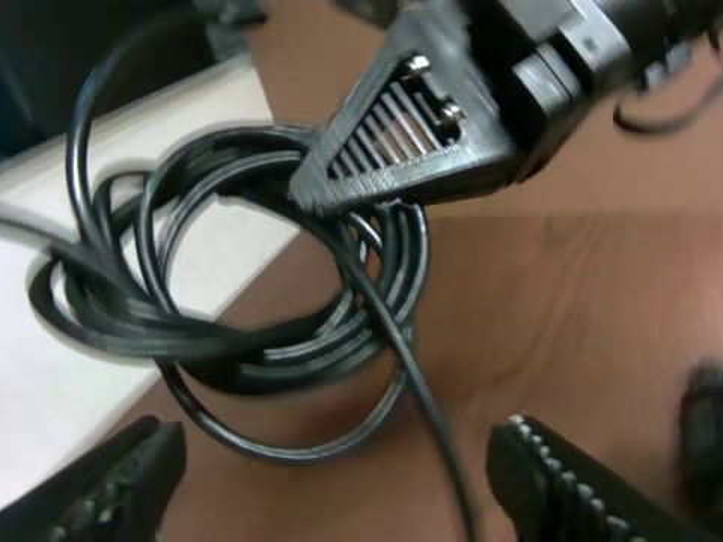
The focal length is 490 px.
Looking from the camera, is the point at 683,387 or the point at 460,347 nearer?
the point at 683,387

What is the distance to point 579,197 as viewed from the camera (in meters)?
0.850

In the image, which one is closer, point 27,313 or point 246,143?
point 246,143

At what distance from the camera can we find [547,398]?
0.559m

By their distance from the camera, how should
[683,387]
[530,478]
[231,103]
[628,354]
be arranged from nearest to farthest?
[530,478], [683,387], [628,354], [231,103]

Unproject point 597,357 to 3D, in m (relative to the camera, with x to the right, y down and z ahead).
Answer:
(0.277, 0.102, 0.587)

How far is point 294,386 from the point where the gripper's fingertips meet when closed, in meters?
0.060

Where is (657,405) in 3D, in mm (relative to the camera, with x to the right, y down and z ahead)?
(304, 139, 514)

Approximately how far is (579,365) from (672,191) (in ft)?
1.245

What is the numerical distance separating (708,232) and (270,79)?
808 millimetres

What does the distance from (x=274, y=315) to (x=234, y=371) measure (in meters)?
0.713

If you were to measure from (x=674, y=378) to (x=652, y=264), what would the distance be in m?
0.217

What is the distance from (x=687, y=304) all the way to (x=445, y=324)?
29.9cm

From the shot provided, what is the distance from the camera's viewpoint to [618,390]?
21.32 inches

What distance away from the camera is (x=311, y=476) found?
555 mm

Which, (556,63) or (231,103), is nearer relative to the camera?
(556,63)

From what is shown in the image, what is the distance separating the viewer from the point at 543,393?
0.564 m

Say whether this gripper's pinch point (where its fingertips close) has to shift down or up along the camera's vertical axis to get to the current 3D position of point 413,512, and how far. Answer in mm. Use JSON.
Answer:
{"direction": "down", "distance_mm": 207}

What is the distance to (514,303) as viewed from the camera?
707 millimetres

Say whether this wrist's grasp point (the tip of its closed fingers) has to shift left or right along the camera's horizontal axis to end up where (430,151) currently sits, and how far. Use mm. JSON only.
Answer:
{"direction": "right", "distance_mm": 29}

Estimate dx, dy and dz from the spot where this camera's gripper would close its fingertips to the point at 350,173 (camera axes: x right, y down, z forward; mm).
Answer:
(1, -69, 81)

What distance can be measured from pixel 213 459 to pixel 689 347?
582 mm

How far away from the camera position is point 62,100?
0.760 metres

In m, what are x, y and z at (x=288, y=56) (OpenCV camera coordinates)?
(-0.142, -0.415, 0.939)

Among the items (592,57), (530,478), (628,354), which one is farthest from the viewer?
(628,354)

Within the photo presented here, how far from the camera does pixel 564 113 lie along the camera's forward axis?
141mm

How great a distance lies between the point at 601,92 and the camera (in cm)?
14.3
